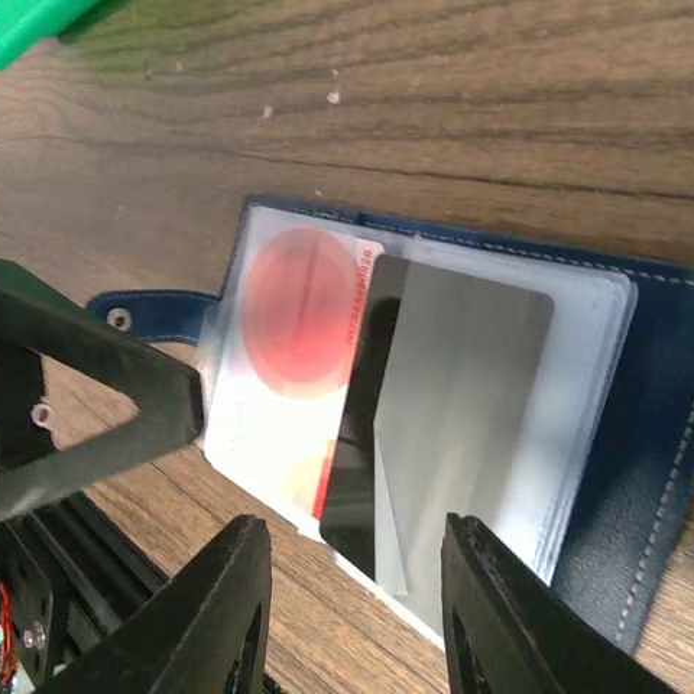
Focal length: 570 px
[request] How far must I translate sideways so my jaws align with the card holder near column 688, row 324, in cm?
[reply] 6.4 centimeters right.
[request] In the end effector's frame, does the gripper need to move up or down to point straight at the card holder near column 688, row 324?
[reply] Up.
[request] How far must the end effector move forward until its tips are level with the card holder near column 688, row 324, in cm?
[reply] Approximately 2.9 centimeters.
